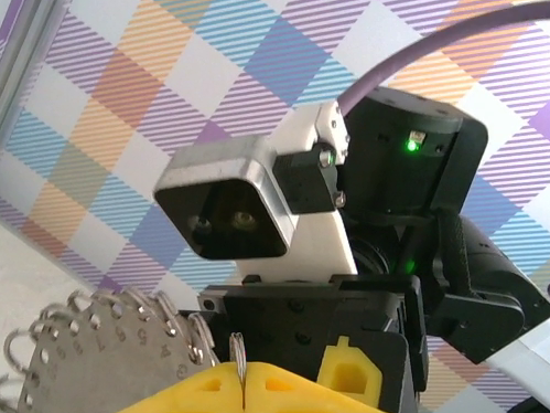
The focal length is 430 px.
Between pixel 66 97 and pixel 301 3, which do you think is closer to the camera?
pixel 301 3

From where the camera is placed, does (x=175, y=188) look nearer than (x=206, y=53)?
Yes

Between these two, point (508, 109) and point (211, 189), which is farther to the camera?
point (508, 109)

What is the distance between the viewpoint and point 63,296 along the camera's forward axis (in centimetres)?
65.0

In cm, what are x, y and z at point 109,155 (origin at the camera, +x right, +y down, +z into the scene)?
(-27.3, -8.5, 69.7)

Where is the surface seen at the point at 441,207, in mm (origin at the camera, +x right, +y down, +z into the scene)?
(89, 0, 239)

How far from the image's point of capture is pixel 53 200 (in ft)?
2.414

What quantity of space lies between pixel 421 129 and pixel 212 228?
0.373 feet

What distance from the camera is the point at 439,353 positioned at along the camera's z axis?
735 millimetres

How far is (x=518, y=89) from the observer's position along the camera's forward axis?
0.595 meters

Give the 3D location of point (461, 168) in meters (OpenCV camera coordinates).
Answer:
(0.095, -0.019, 0.229)

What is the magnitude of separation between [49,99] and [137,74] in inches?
6.33

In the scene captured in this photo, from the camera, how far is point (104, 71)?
65.3cm

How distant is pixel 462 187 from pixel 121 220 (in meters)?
0.617

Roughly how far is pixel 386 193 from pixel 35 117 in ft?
2.178

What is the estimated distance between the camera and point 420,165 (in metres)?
0.219

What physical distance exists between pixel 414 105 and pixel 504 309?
0.118 meters

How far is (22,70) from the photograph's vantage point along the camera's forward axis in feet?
2.105

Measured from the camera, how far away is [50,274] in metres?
0.667

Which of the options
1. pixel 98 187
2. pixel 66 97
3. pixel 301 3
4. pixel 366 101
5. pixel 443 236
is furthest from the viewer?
pixel 98 187

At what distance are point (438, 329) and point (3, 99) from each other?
27.82 inches

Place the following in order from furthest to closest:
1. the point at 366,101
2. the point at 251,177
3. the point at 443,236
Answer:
the point at 443,236, the point at 366,101, the point at 251,177

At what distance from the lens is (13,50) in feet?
2.053
